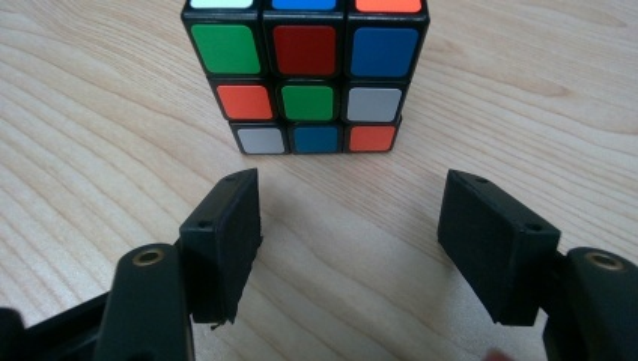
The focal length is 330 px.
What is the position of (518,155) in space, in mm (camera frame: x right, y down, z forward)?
(74, -9, 120)

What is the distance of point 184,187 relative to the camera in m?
0.115

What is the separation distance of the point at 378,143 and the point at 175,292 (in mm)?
81

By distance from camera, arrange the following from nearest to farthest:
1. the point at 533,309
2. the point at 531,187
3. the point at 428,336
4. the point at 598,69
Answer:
the point at 533,309 → the point at 428,336 → the point at 531,187 → the point at 598,69

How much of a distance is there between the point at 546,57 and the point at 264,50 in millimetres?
133

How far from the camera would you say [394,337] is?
0.092 meters

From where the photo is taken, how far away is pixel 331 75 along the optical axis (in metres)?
0.086

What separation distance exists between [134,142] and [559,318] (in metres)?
0.138

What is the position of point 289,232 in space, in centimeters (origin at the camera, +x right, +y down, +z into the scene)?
(-0.9, 1.7, 10.7)

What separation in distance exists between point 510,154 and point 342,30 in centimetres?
8.4

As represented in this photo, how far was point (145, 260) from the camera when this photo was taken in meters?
0.061

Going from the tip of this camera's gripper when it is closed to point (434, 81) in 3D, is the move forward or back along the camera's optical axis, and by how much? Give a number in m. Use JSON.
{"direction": "forward", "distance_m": 0.025}

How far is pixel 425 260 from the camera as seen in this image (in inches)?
4.01

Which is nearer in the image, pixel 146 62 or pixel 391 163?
pixel 391 163

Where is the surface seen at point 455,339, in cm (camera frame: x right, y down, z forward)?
(3.8, 4.5, 9.1)

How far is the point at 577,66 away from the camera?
0.140 meters

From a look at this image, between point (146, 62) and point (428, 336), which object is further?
point (146, 62)

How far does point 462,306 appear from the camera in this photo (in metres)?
0.095

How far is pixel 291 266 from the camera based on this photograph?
101mm

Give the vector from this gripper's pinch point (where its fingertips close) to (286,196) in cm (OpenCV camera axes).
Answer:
(-2.0, -0.1, 0.0)

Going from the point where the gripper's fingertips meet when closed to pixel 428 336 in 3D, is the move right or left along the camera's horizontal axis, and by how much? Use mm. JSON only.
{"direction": "right", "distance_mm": 22}

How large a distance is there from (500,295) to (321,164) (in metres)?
0.070

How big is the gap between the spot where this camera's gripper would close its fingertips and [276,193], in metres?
0.024

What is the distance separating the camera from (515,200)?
0.072m

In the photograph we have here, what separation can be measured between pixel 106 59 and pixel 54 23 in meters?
0.041

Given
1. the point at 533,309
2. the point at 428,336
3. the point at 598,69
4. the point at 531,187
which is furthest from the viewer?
the point at 598,69

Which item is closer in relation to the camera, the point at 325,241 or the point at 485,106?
the point at 325,241
